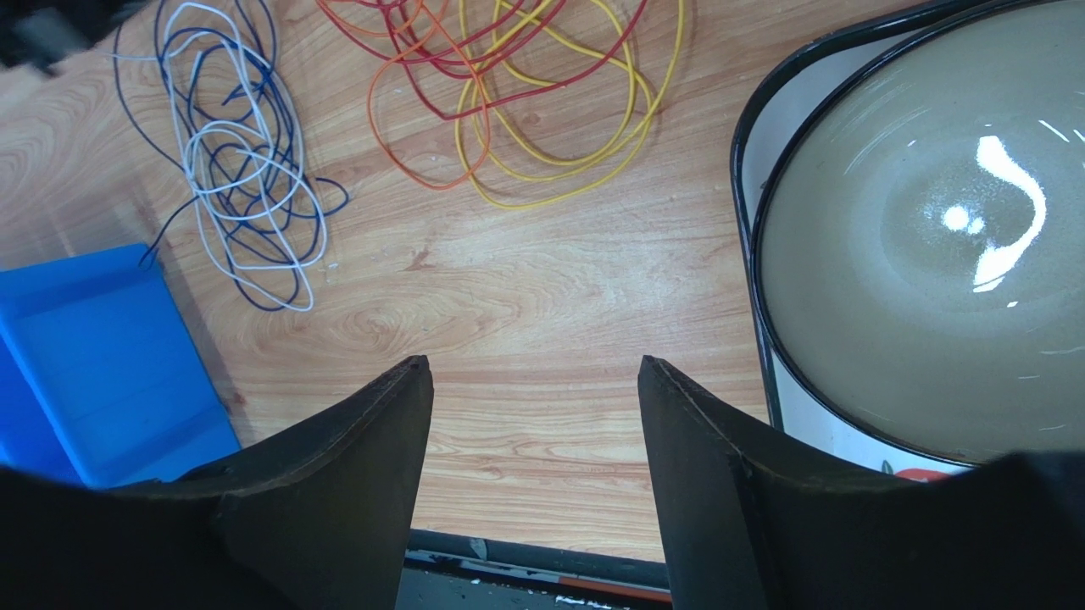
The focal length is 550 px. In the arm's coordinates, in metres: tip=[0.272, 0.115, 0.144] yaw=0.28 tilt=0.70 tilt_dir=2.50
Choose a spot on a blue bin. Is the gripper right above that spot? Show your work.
Blue bin: pixel (114, 420)
Spot straight below the gripper: (660, 255)
Gap right in the image ≈ -0.391 m
Gap up in the image ≈ -0.153 m
Image right, in the arm's axes = (cos(yaw), sin(yaw)) = (cos(0.28), sin(0.28)) = (0.961, 0.276)
Image up, in the arm's axes = (-sin(yaw), cos(yaw)) = (-0.276, 0.961)
Move = gap right × image right + gap up × image up = -0.391 × (0.961, 0.276) + (-0.153) × (-0.276, 0.961) = (-0.334, -0.255) m
Target = tip + move = (0.272, 0.115) + (-0.334, -0.255) = (-0.062, -0.140) m
Length of the move = √((-0.334)² + (-0.255)²) = 0.420 m
Lined up (within 0.02 m)? 0.420 ≥ 0.02, so no
